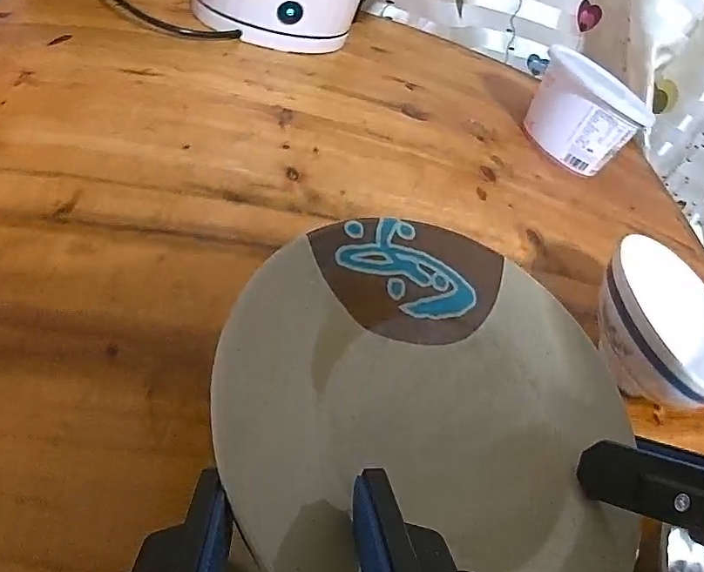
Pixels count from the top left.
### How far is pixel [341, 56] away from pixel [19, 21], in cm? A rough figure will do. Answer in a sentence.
The estimated distance from pixel [19, 21] to pixel [341, 56] is 27 cm.

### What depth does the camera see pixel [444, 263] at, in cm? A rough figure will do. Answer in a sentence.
Relative to the camera, pixel [444, 263] sits at a depth of 18 cm.

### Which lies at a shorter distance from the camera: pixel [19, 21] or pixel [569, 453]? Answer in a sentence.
For pixel [19, 21] versus pixel [569, 453], closer to the camera is pixel [569, 453].

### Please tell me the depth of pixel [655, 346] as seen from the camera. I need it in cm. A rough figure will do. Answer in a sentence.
From the viewpoint of this photo, pixel [655, 346] is 24 cm away.

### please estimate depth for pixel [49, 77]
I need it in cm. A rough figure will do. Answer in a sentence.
Relative to the camera, pixel [49, 77] sits at a depth of 29 cm.

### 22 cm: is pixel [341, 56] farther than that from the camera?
yes

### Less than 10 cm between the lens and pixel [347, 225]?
no

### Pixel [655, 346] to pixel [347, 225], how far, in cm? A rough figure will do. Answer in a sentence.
A straight line from pixel [655, 346] to pixel [347, 225] would be 18 cm long.

